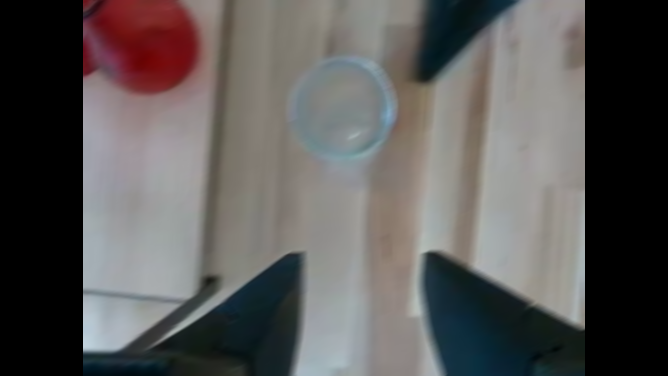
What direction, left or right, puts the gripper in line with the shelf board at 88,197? left
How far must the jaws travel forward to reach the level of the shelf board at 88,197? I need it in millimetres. 176 millimetres
